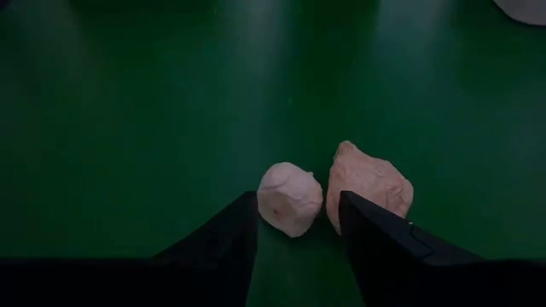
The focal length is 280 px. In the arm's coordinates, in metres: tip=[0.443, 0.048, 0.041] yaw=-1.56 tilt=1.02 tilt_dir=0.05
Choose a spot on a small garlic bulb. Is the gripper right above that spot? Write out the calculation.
Small garlic bulb: pixel (289, 198)
Where the gripper would land: (301, 236)
Error right in the image ~ -0.005 m
Error up in the image ~ 0.012 m
Image right, in the arm's axes = (cos(yaw), sin(yaw)) = (cos(-1.56), sin(-1.56)) = (0.011, -1.000)
Image up, in the arm's axes = (-sin(yaw), cos(yaw)) = (1.000, 0.011)
Move = error right * image right + error up * image up = -0.005 * (0.011, -1.000) + 0.012 * (1.000, 0.011) = (0.012, 0.005) m
Goal = tip + move = (0.443, 0.048) + (0.012, 0.005) = (0.455, 0.053) m
Length of the move = sqrt(0.012**2 + 0.005**2) = 0.013 m
Lined up (within 0.02 m)? 0.013 < 0.02, so yes
